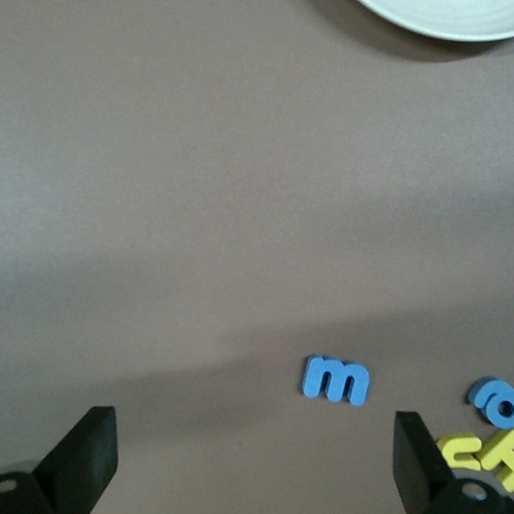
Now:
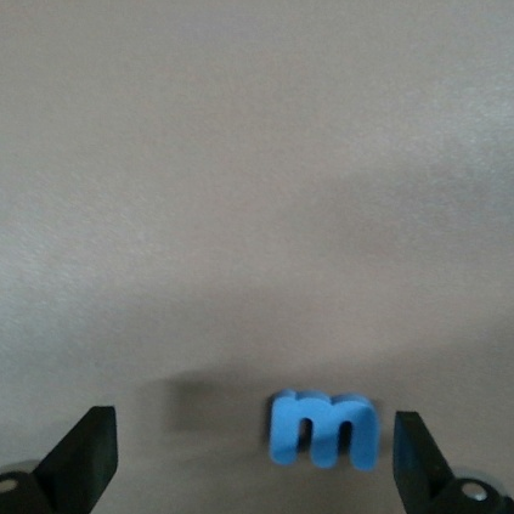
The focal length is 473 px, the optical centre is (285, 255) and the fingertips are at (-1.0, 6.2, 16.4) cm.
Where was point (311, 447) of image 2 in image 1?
[328, 389]
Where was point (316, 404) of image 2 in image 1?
[335, 364]
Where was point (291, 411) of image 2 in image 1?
[319, 366]
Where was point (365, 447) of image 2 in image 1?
[359, 392]
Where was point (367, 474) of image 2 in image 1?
[357, 408]
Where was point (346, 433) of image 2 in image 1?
[350, 382]
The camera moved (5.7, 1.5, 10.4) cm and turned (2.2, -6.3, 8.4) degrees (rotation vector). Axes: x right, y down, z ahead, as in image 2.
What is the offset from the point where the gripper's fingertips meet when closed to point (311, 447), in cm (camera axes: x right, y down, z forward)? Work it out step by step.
In image 1: (328, 389)
Lens distortion: small
With the camera's turn undone = (328, 389) rotated by (-2.2, 6.3, -8.4) degrees = (403, 400)
Shift in x = 403 - 311 = 92 px
Pixels from centre = 403 - 285 = 118 px
Depth = (focal length × move right - pixels from centre × move ahead) / shift = (473 × 5.7 - 118 × 10.4) / 92 = (2696.1 - 1227.2) / 92 = 1468.9 / 92 = 16.0 cm
Right of the camera = (x - centre x) × depth / focal length = (311 - 285) × 16.0 / 473 = 0.9 cm
Down from the camera = (y - centre y) × depth / focal length = (447 - 255) × 16.0 / 473 = 6.5 cm
From the fingertips = (right, down, depth) - fingertips = (0.9, 6.5, 16.0) - (-1.0, 6.2, 16.4) = (1.9, 0.3, -0.4) cm
Between the fingers? yes
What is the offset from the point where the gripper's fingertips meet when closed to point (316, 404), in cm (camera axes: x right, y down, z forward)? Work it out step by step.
In image 1: (335, 364)
Lens distortion: small
With the camera's turn undone = (335, 364) rotated by (-2.2, 6.3, -8.4) degrees = (406, 373)
Shift in x = 406 - 316 = 90 px
Pixels from centre = 406 - 285 = 121 px
Depth = (focal length × move right - pixels from centre × move ahead) / shift = (473 × 5.7 - 121 × 10.4) / 90 = (2696.1 - 1258.4) / 90 = 1437.7 / 90 = 16.0 cm
Right of the camera = (x - centre x) × depth / focal length = (316 - 285) × 16.0 / 473 = 1.0 cm
Down from the camera = (y - centre y) × depth / focal length = (404 - 255) × 16.0 / 473 = 5.0 cm
From the fingertips = (right, down, depth) - fingertips = (1.0, 5.0, 16.0) - (-1.0, 6.2, 16.4) = (2.0, -1.2, -0.4) cm
Between the fingers? maybe
